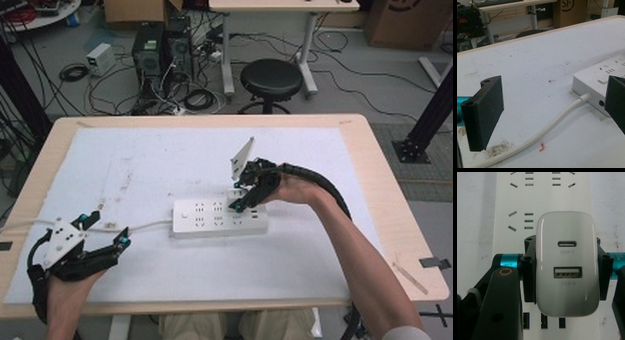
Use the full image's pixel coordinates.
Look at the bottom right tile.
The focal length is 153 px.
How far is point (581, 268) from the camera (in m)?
0.08
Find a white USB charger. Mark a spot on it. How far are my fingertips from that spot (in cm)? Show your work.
Where the fingertips would meet: at (560, 264), depth ≈ 11.2 cm
White USB charger: at (567, 264), depth ≈ 8.5 cm
Forward = object depth − fingertip depth = 8.5 − 11.2 = -2.7 cm
Right of the fingertips ≈ 0.2 cm
Down from the fingertips ≈ -0.2 cm
Distance = √(forward² + right² + down²) = √((-2.7)² + 0.2² + (-0.2)²) = 2.7 cm
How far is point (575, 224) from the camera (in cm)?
8.9
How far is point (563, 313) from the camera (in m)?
0.08
